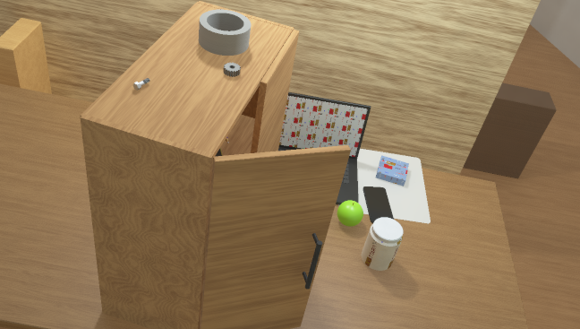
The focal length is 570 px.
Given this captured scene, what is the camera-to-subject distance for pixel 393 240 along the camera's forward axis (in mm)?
1441

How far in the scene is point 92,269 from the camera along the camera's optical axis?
1.40 m

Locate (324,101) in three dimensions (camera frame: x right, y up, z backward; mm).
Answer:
(106, 192, -1729)

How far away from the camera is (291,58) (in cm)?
128.9

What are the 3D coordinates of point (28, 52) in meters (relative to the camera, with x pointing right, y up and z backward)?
(-0.938, 0.402, -2.064)

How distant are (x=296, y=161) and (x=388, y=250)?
594 mm

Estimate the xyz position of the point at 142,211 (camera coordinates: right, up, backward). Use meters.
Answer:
(-0.269, -0.085, -1.050)

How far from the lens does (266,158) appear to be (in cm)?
94.2

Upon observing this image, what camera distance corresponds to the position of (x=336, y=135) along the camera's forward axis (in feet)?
5.88

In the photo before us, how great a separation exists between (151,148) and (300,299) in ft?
1.74

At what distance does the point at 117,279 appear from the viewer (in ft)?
3.98

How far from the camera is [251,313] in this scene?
125.0 cm

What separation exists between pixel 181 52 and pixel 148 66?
3.34 inches

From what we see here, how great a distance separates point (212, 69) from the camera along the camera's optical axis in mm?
1111

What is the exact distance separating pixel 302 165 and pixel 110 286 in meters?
0.55

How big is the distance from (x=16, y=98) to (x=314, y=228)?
121.5cm

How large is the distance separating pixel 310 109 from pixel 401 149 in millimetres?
668

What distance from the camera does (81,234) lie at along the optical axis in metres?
1.47
